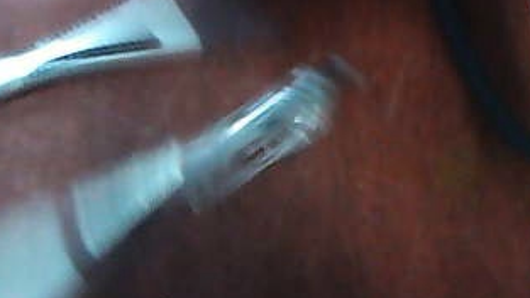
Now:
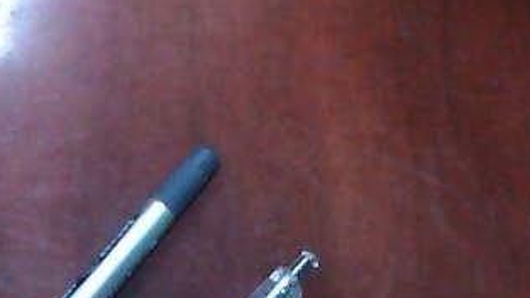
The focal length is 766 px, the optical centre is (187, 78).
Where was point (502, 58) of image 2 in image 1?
out of view
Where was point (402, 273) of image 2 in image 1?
[413, 71]
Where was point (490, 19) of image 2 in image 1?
out of view
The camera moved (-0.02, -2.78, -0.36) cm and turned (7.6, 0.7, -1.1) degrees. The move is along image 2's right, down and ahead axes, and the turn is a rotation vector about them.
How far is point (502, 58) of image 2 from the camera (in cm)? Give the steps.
Same point in image 1: out of view, so can't triangulate
Depth ~ 26.2 cm
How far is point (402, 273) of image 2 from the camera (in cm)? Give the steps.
Same point in image 1: (413, 71)
Lens distortion: small
Without the rotation = (413, 71) rotated by (-7.6, -0.7, 1.1) degrees = (404, 177)
Parallax in y = 177 - 273 = -96 px
Pixels from centre = 177 - 78 = 99 px
Depth = (focal length * move down - pixels from centre * move ahead) / parallax = (766 * (-2.78) - 99 * (-0.36)) / (-96) = (-2129.48 - (-35.64)) / (-96) = -2093.84 / (-96) = 21.8 cm
